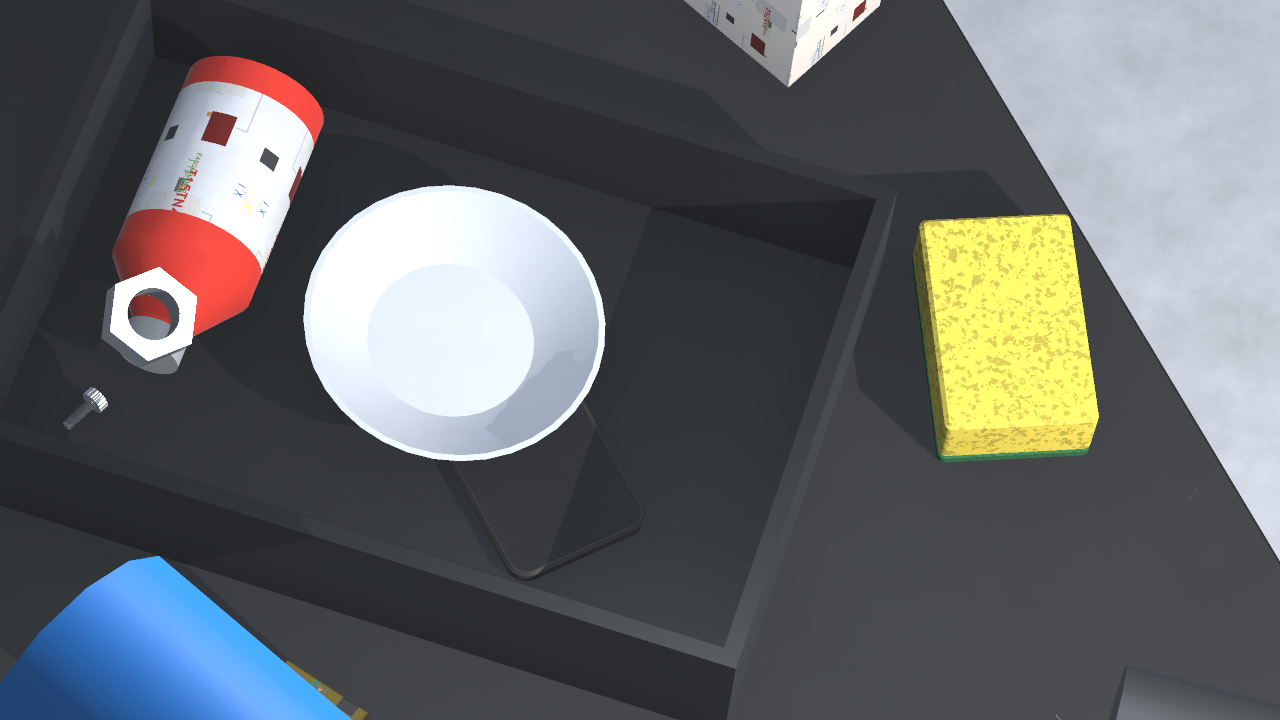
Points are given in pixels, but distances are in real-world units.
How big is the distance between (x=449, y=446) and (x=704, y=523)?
0.126m

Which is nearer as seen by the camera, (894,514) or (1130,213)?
(894,514)

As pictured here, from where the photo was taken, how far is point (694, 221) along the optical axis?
225.3 cm

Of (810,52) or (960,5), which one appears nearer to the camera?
(810,52)

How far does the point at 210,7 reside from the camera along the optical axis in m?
2.222

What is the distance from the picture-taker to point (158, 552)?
2156 mm

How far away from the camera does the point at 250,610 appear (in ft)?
7.049

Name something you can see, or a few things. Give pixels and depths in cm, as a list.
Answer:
- bottle [217, 191]: 216.8 cm
- plate [454, 323]: 220.1 cm

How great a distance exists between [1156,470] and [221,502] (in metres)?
0.450

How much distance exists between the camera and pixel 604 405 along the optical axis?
2.204 metres

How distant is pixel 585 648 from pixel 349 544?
117mm

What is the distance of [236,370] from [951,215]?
0.358 meters

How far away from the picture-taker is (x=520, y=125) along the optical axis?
2226 millimetres

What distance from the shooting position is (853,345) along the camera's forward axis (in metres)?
2.216

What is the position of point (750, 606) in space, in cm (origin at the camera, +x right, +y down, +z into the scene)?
(5.0, 11.1, 208.1)

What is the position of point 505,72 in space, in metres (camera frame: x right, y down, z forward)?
(-0.064, -0.137, 2.202)

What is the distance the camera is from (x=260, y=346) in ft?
7.246

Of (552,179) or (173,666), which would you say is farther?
(552,179)
